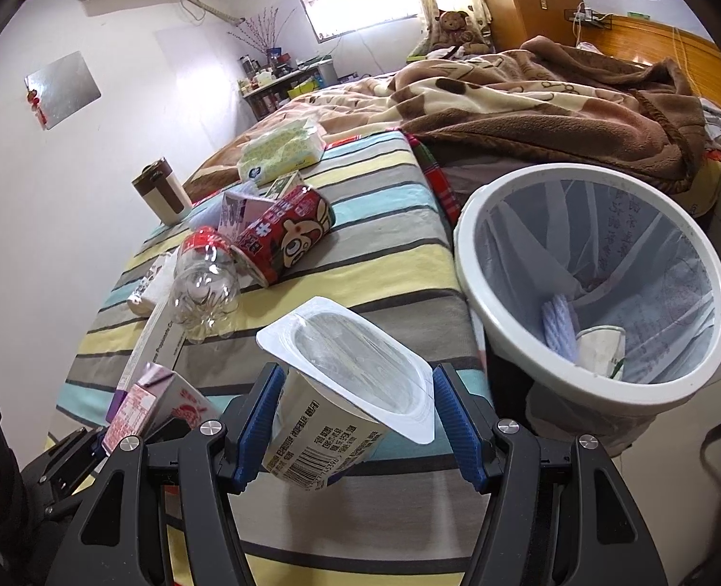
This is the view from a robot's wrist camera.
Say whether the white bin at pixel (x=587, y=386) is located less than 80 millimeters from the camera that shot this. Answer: no
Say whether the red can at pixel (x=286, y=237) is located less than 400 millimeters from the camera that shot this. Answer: yes
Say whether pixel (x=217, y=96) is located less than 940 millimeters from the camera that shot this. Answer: no
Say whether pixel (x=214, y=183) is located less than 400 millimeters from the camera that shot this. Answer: no
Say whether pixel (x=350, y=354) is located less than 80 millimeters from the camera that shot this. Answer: no
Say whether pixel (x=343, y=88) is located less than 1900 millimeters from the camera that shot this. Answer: yes
